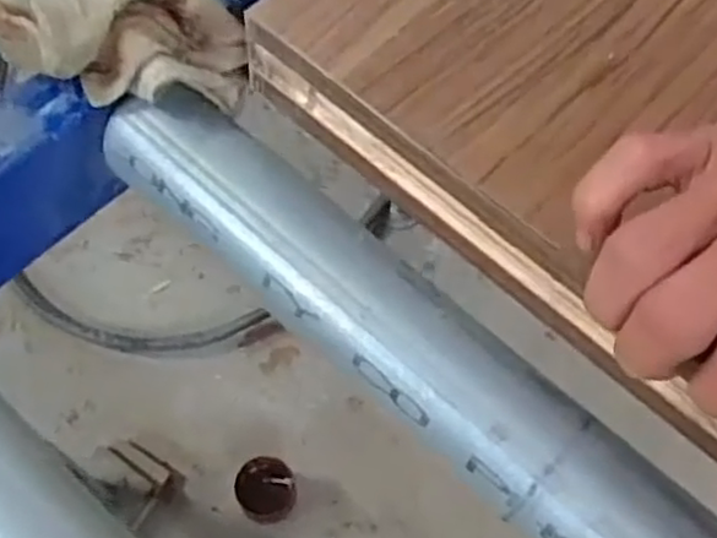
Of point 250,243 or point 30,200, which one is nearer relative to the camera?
point 250,243

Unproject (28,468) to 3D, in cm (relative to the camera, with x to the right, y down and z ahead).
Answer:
(-12.8, 7.7, 30.9)

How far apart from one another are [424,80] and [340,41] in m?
0.040

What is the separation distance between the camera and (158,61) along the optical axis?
0.361m

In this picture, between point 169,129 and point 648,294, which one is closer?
point 648,294

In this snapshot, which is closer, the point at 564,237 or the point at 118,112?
the point at 564,237

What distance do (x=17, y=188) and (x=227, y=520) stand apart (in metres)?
0.560

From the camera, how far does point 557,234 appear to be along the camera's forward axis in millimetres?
295

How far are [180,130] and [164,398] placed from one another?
0.591 m

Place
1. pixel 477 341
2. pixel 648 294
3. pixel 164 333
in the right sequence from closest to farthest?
pixel 648 294, pixel 477 341, pixel 164 333

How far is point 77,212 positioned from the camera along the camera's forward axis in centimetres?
43.0

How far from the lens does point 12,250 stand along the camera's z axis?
0.412 meters

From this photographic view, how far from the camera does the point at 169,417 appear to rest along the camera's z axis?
90.3 centimetres

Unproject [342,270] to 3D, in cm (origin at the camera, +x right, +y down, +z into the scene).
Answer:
(-0.7, 0.0, 34.5)

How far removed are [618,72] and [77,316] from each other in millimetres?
759

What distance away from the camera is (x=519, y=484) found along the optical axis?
12.42 inches

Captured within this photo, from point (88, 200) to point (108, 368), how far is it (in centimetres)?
53.2

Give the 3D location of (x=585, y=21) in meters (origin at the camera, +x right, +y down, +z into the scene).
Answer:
(0.097, -0.106, 0.341)

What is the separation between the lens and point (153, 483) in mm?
838

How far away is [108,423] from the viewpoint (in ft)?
2.942

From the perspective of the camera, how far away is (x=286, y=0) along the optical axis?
0.335m

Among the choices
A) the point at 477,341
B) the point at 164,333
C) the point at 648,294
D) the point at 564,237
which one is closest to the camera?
the point at 648,294

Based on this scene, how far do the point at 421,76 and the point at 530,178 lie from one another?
0.205ft
